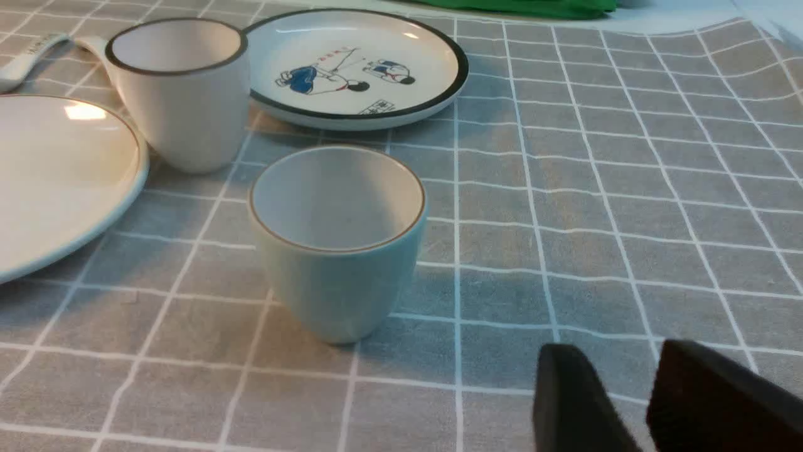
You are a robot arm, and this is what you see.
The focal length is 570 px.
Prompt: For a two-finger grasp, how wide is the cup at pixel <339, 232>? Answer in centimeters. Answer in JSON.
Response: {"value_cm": 7.7}

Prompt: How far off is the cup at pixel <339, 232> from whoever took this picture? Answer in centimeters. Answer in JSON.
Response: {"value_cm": 29.3}

